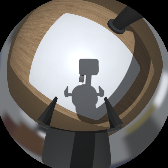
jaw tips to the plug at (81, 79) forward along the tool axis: 10.5 cm
